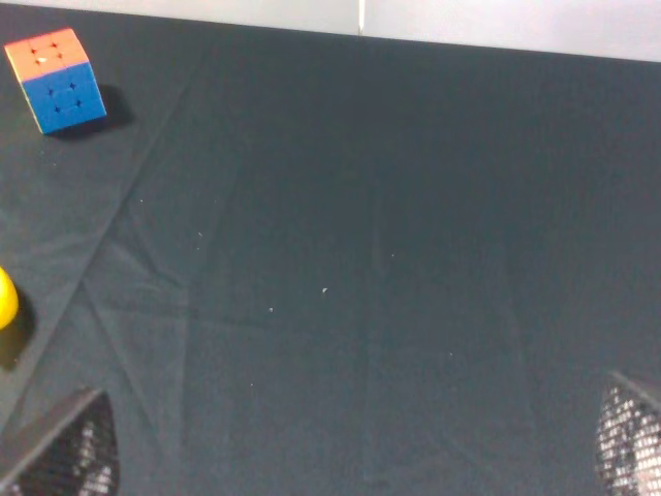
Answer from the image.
[request] nearer the camera? pixel <270, 257> or pixel <606, 83>
Return JSON.
[reply] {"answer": "pixel <270, 257>"}
[request] is pixel <125, 299> closer than 22 cm to the camera
Return JSON.
[reply] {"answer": false}
[request] Checking: how far is pixel <28, 264> from my camera right now? (in cm) A rough figure will do. Return JSON.
[reply] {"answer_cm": 46}
